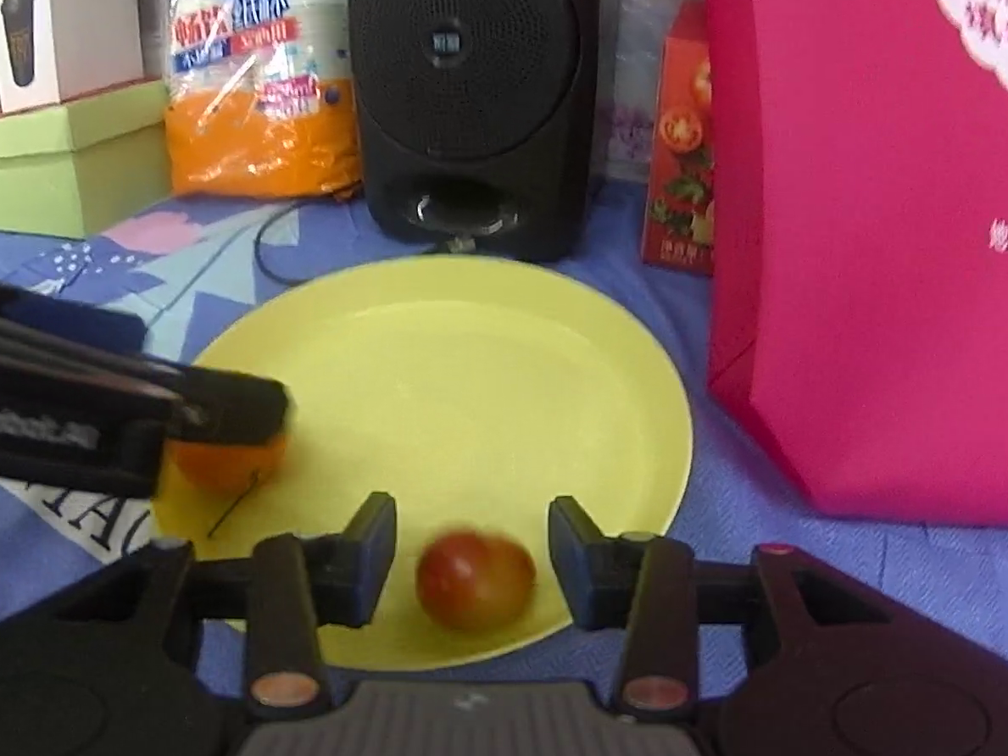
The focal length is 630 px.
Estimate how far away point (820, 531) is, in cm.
17.2
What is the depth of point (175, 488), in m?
0.185
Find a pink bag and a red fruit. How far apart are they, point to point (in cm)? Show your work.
Pink bag: pixel (926, 3), depth ~ 14.4 cm
Red fruit: pixel (473, 581), depth ~ 14.8 cm
Offset across the image ~ 23.1 cm
Depth offset = 14.8 - 14.4 = 0.4 cm
Total distance = sqrt(offset across the image**2 + depth offset**2) = sqrt(23.1**2 + 0.4**2) = 23.1 cm
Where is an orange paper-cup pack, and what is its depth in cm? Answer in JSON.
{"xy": [261, 91], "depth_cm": 34.8}
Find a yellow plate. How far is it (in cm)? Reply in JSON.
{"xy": [478, 390], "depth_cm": 23.4}
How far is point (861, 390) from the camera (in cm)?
15.5
